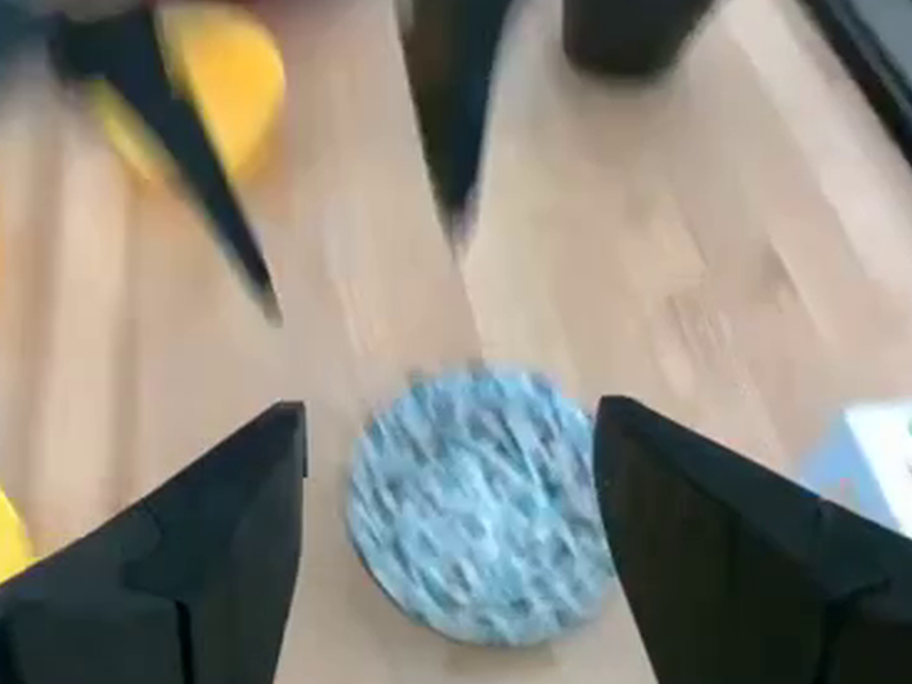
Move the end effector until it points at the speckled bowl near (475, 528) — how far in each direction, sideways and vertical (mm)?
39 millimeters right / 172 millimeters down
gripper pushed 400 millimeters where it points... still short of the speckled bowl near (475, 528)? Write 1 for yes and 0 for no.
0
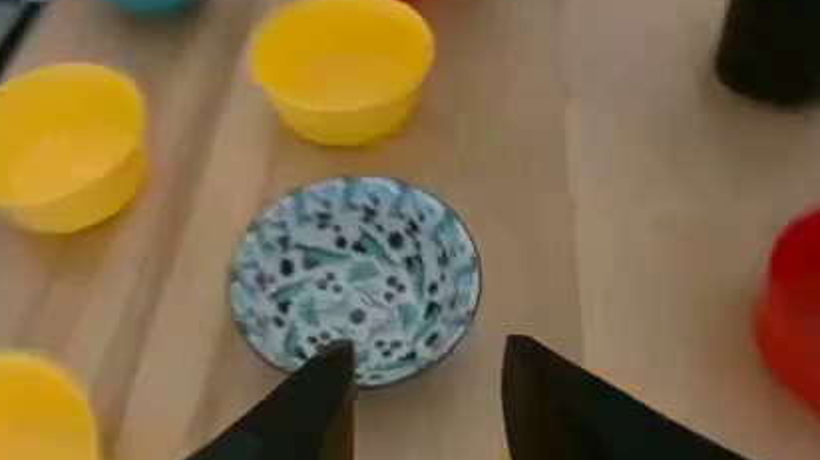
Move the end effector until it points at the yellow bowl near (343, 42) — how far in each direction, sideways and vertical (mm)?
24 millimeters left / 34 millimeters up
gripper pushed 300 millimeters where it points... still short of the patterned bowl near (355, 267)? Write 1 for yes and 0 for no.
0
